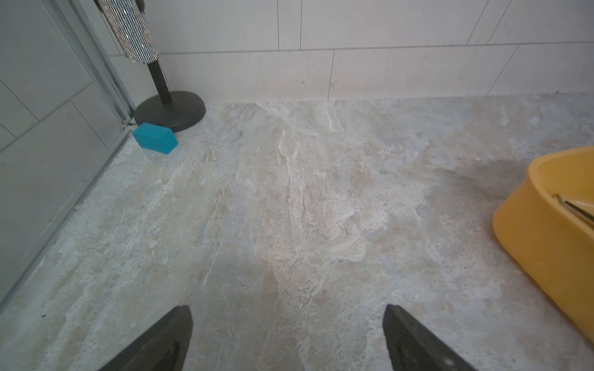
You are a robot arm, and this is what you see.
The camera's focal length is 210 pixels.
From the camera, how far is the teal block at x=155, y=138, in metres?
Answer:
About 0.285 meters.
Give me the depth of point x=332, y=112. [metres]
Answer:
About 0.362 meters.
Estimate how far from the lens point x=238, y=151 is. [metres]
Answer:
About 0.298 meters.
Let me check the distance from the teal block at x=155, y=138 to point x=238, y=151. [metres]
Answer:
About 0.112 meters.
